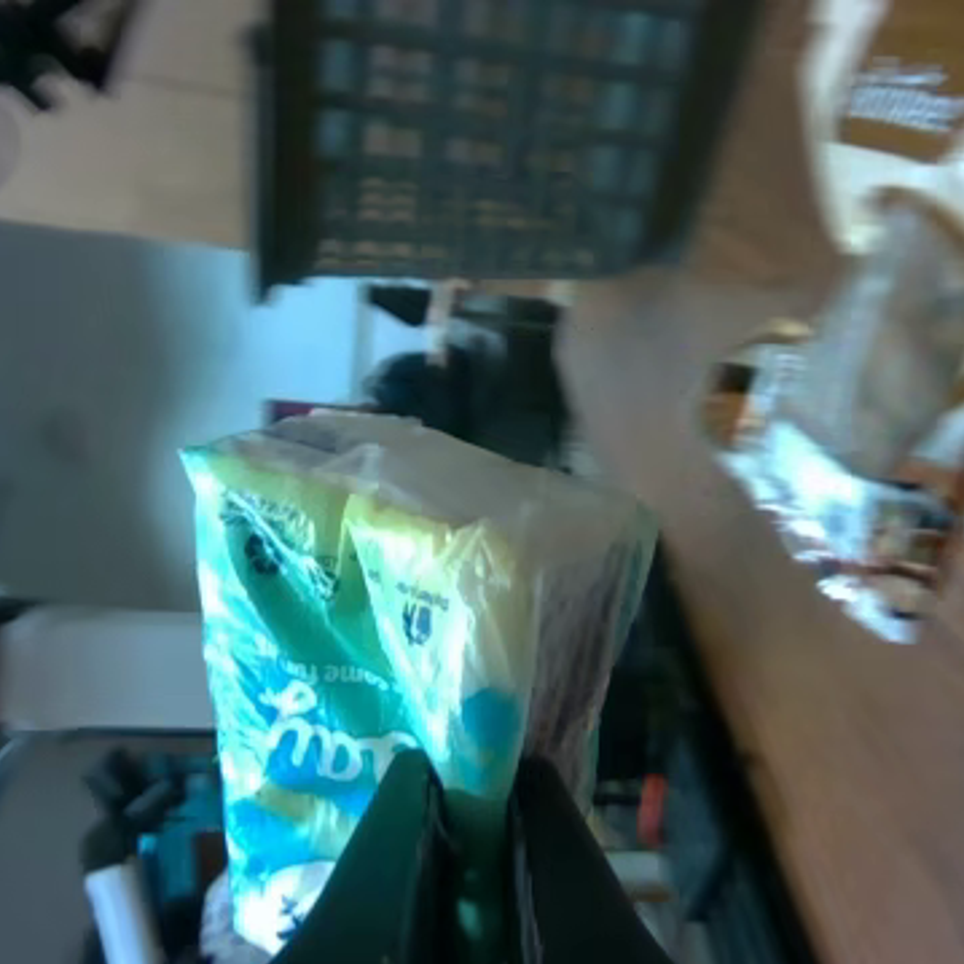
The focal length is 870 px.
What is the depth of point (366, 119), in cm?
48.9
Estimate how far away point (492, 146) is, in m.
0.513
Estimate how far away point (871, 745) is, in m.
0.327
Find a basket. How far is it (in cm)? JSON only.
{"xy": [487, 130], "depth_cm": 50.5}
